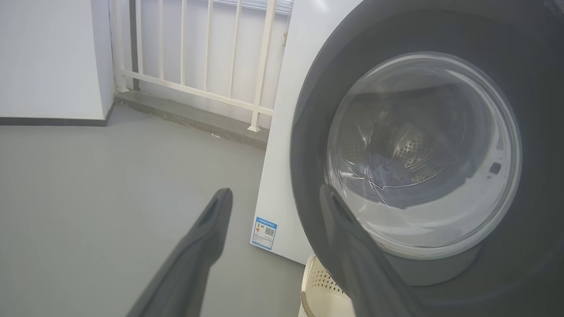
Compared with the spot at pixel (x=60, y=45), is the spot at pixel (x=474, y=237) closer to the camera?
yep
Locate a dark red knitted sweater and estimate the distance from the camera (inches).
I can't answer that: there isn't a dark red knitted sweater in the photo.
How far is the spot at pixel (x=120, y=98) away from the white railing at pixel (x=208, y=46)? Use inches.
30.6 in
